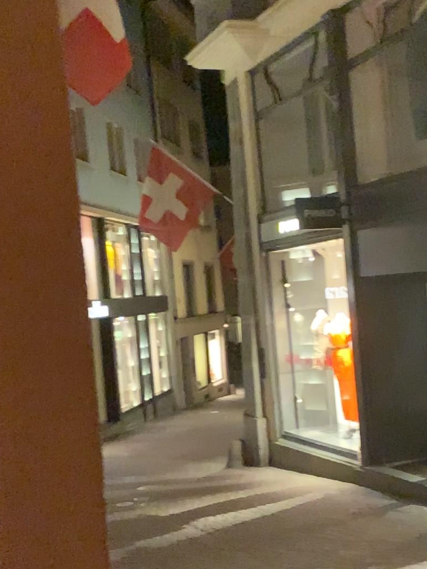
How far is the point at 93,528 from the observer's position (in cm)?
233

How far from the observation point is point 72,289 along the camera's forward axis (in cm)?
235

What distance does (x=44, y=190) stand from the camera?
231 cm

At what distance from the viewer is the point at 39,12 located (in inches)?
92.3

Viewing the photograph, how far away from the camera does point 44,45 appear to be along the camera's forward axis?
7.70 ft

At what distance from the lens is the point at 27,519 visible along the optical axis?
88.9 inches

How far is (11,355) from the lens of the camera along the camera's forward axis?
229cm

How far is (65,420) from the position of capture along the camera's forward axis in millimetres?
2314
